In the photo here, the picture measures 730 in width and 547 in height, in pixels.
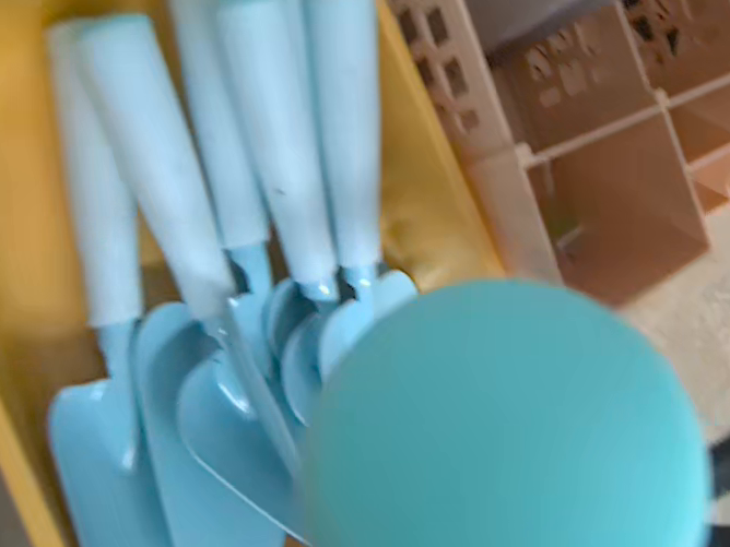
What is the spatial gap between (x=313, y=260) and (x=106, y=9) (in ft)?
0.362

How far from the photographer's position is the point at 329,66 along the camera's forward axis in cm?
25.6

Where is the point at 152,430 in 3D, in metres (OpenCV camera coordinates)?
(-0.064, 0.044, 0.265)

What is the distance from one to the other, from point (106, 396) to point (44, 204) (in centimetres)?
6.8

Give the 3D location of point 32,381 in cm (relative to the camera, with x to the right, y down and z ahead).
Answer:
(-10.4, 2.9, 27.4)

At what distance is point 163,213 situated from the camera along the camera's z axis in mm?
262

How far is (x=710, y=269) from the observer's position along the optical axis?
417mm

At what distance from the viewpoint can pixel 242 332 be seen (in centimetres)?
27.2

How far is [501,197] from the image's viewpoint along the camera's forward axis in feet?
0.893

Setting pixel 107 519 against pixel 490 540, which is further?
pixel 107 519

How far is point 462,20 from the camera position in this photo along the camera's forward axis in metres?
0.265

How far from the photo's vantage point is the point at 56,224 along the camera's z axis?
28.5cm

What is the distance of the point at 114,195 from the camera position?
266 mm

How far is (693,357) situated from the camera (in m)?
0.405

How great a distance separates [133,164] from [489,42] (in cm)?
14.1

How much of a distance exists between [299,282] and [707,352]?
258 mm

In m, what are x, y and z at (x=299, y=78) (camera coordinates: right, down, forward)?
(-0.022, -0.064, 0.254)

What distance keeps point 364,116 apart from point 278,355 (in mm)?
83
